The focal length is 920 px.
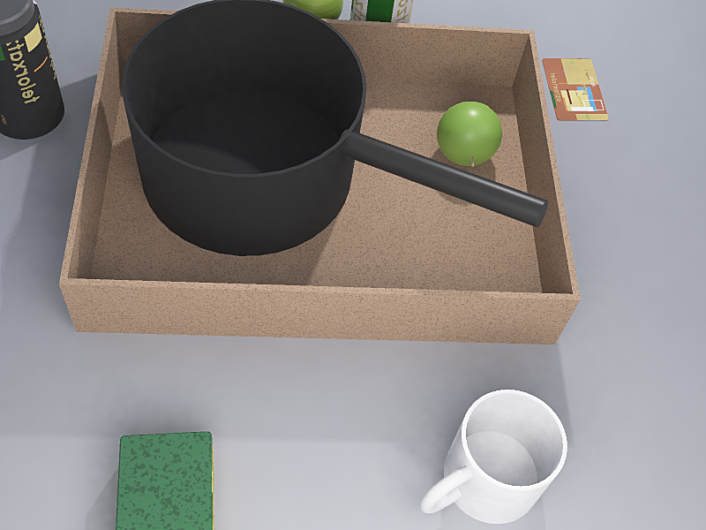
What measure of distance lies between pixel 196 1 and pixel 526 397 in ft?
1.846

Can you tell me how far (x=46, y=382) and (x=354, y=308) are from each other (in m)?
0.250

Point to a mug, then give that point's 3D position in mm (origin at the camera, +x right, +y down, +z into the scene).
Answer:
[505,453], at (119, 148, 719)

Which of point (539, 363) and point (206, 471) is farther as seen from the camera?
point (539, 363)

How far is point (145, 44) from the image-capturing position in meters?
0.776

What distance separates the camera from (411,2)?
0.886 meters

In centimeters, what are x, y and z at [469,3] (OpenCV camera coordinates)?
(12.8, -28.7, 100.4)

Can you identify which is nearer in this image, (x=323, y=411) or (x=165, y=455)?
(x=165, y=455)

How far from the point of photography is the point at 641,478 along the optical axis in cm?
72.2

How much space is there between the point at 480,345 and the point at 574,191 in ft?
0.653

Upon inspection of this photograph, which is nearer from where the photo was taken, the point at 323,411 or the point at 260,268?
the point at 323,411

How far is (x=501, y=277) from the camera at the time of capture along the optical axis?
0.810 metres

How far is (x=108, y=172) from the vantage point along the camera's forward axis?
2.740ft

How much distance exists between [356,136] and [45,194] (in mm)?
295

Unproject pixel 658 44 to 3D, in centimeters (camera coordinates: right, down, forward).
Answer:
(33.2, -23.9, 99.4)

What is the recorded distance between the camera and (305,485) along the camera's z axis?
0.696 metres

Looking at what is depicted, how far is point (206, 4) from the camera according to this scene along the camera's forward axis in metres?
0.800

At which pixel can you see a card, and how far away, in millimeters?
(574, 89), 945 millimeters

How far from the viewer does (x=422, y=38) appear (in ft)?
2.886

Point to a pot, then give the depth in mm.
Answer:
(263, 120), 879 mm
